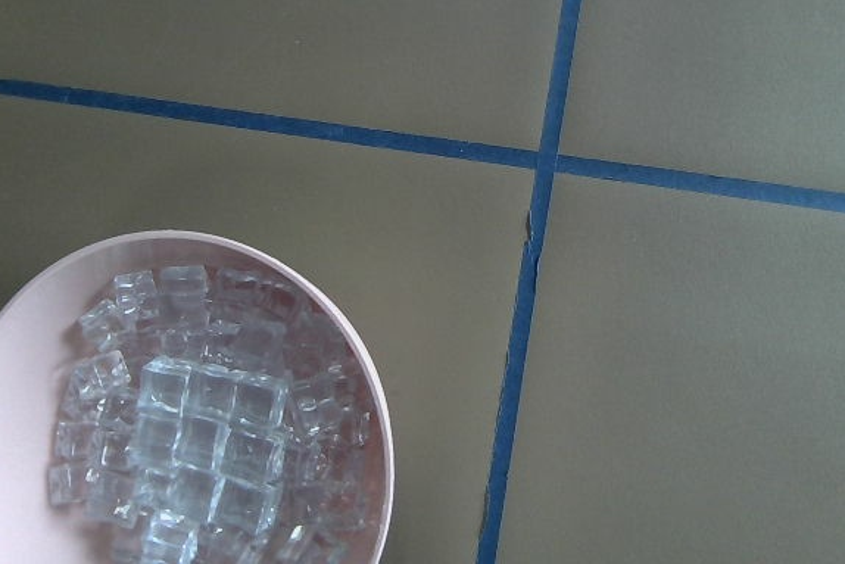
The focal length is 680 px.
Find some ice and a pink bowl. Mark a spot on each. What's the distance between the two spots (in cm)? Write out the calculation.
Ice: at (68, 479), depth ≈ 34.3 cm
Pink bowl: at (15, 379), depth ≈ 32.7 cm
Offset across the image ≈ 5.7 cm
Depth offset = 34.3 - 32.7 = 1.6 cm
Total distance = sqrt(offset across the image^2 + depth offset^2) = sqrt(5.7^2 + 1.6^2) = 5.9 cm
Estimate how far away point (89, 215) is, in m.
0.406
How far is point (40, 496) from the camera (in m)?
0.341
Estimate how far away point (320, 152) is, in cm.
39.2
